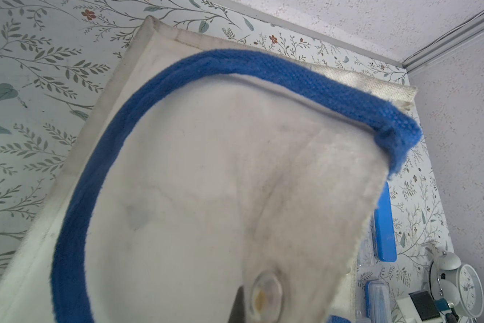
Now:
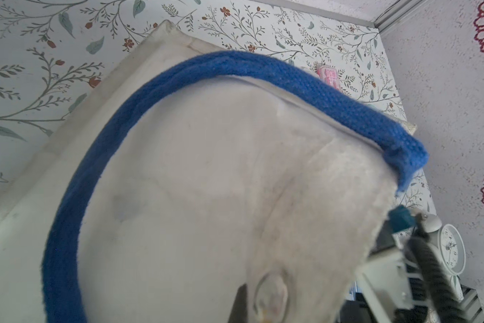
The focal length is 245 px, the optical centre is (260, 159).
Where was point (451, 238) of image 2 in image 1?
[469, 280]
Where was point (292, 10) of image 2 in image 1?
[330, 44]
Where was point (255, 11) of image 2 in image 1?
[298, 41]
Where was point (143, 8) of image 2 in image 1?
[207, 29]
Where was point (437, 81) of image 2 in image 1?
[460, 124]
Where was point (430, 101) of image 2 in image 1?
[453, 142]
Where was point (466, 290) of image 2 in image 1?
out of view
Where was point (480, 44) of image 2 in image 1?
out of view
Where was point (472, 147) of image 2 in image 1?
out of view
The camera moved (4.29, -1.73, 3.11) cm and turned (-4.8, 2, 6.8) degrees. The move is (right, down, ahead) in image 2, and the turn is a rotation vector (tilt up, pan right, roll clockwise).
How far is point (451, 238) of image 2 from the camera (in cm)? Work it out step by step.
Match in image 1: (469, 280)
Lens distortion: small, but non-square pixels can throw off triangulation
Estimated depth ≈ 54.7 cm
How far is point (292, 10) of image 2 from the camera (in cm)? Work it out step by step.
Match in image 1: (330, 44)
Lens distortion: small, but non-square pixels can throw off triangulation
Estimated depth ≈ 51.5 cm
